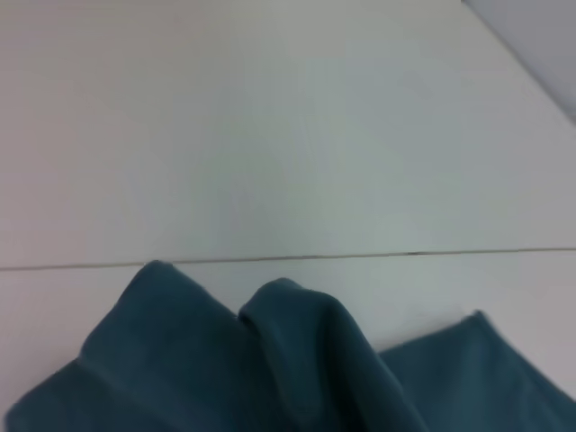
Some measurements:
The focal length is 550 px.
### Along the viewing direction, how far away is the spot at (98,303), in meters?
0.328 meters.

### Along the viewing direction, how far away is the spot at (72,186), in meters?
0.378 meters.

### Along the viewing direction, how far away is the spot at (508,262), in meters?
0.525 meters.

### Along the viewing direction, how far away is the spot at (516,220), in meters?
0.582 meters.

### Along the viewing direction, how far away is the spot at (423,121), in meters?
0.648 meters.

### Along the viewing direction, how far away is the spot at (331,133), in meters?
0.554 meters.

